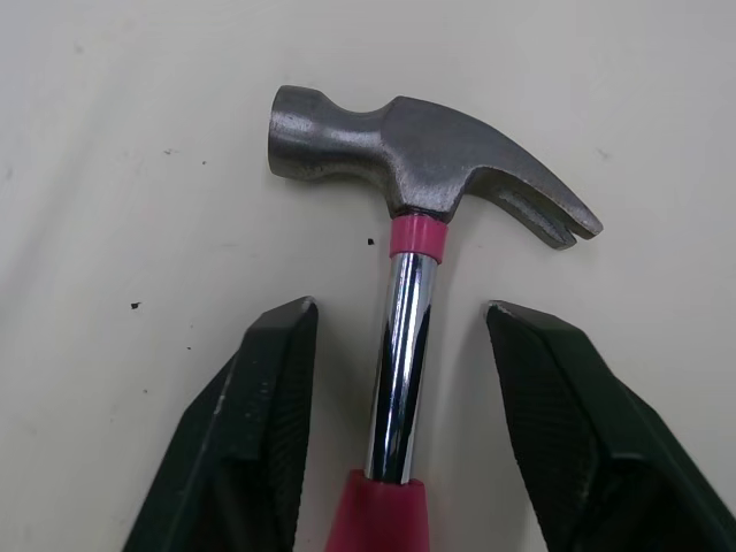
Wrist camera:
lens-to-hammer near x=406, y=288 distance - 10.0 centimeters
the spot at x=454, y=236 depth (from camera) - 10.5 centimeters
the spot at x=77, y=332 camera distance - 9.9 centimeters
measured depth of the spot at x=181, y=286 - 10.2 centimeters
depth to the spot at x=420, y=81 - 11.2 centimeters
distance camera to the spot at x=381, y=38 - 11.6 centimeters
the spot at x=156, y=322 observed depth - 10.0 centimeters
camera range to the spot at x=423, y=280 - 10.0 centimeters
